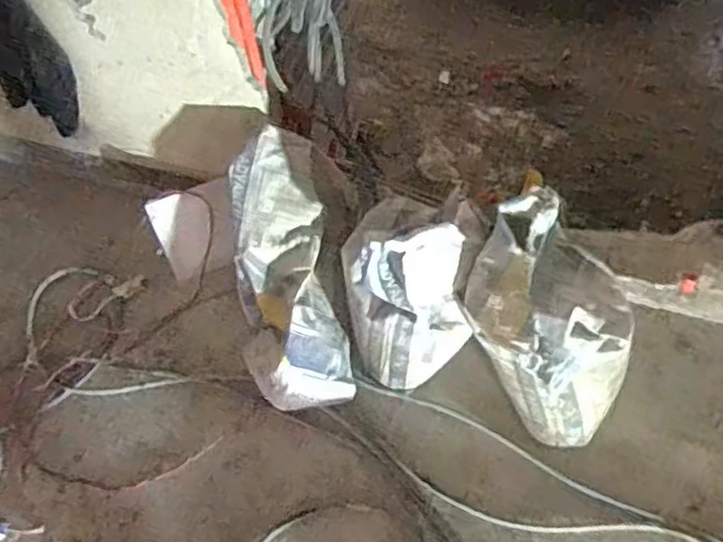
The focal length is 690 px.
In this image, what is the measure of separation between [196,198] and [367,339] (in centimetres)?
55.6

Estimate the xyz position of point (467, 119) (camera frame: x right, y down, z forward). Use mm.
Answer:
(374, -537, 2477)

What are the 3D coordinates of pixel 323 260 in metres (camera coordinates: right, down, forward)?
(-0.091, -0.022, 1.613)

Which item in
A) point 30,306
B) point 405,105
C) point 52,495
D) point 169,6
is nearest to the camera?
point 169,6

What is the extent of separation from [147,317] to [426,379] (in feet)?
2.238

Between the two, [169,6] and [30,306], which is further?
[30,306]

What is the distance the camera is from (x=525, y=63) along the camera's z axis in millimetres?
2677

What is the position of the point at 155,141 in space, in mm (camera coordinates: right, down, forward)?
(-487, -304, 1616)

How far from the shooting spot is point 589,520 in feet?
4.513

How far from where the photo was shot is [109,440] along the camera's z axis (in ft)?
4.907

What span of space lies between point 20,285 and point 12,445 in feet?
1.313

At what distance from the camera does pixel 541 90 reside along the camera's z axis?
2598 millimetres

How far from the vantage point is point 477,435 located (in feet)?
4.875

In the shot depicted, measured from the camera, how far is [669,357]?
4.926 feet

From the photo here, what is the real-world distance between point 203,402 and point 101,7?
2.775 feet

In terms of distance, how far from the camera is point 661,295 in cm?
155.5

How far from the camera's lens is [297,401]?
4.795 feet

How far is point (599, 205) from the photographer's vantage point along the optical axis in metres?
2.494

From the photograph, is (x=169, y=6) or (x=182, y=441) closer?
(x=169, y=6)

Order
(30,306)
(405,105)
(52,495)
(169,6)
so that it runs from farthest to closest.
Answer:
(405,105)
(30,306)
(52,495)
(169,6)

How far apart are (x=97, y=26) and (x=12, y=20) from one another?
7.96 inches

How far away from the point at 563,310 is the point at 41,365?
1142mm

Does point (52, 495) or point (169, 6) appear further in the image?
point (52, 495)
